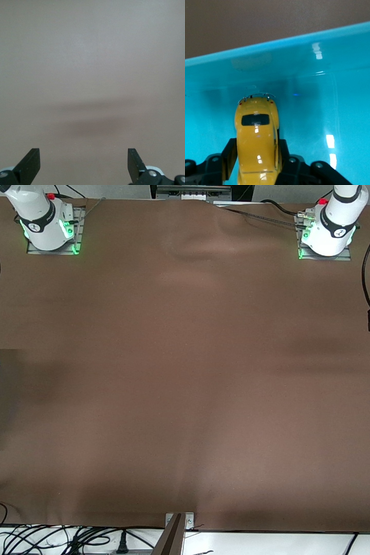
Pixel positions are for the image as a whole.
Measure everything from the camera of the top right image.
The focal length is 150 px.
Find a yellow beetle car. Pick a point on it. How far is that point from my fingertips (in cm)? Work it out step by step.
Where the fingertips would meet: at (258, 147), depth ≈ 16.4 cm
Yellow beetle car: at (257, 148), depth ≈ 13.9 cm
Ahead = object depth - fingertip depth = 13.9 - 16.4 = -2.5 cm
Right of the fingertips ≈ 0.0 cm
Down from the fingertips ≈ -0.8 cm
Distance = √(ahead² + right² + down²) = √((-2.5)² + 0.0² + (-0.8)²) = 2.6 cm
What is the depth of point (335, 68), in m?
0.14
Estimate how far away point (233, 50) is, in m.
0.08
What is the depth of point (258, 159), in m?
0.14
